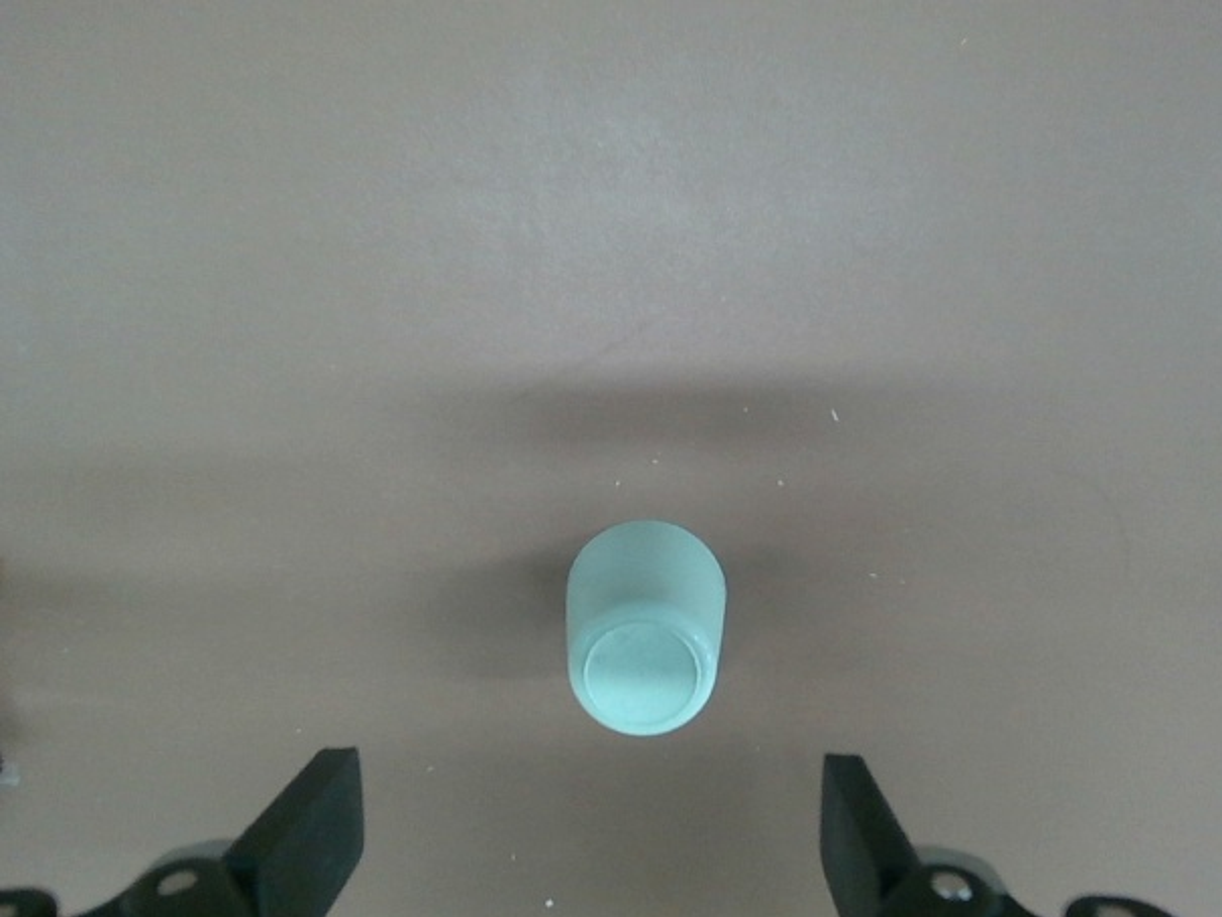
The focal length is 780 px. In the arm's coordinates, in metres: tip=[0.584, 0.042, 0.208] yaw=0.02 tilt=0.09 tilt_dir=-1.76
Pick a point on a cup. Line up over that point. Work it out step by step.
Cup: pixel (647, 633)
Spot straight below the gripper: (631, 529)
Offset right in the image ≈ 0.009 m
Offset up in the image ≈ -0.021 m
Image right, in the arm's axes = (cos(yaw), sin(yaw)) = (cos(0.02), sin(0.02)) = (1.000, 0.020)
Image up, in the arm's axes = (-sin(yaw), cos(yaw)) = (-0.020, 1.000)
Move = offset right × image right + offset up × image up = 0.009 × (1.000, 0.020) + (-0.021) × (-0.020, 1.000) = (0.009, -0.021) m
New position = tip + move = (0.584, 0.042) + (0.009, -0.021) = (0.593, 0.021) m
Distance to move = √(0.009² + (-0.021)²) = 0.023 m
Lined up before moving (within 0.02 m)? 0.023 ≥ 0.02, so no
